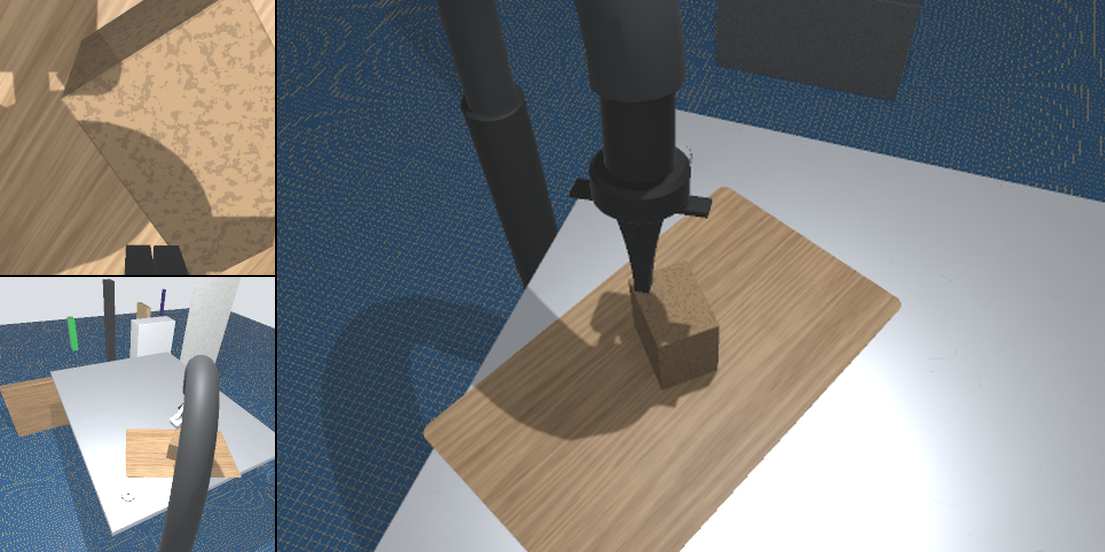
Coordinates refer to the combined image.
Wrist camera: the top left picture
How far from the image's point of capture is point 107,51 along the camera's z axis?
174 mm

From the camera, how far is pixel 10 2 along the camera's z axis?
22.6 cm

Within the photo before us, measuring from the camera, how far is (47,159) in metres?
0.26

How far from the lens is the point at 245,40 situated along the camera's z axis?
0.15 meters

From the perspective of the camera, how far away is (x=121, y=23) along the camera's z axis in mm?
208

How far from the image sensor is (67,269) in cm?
28.8

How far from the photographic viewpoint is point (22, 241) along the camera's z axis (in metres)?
0.28

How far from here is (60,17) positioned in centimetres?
23.0
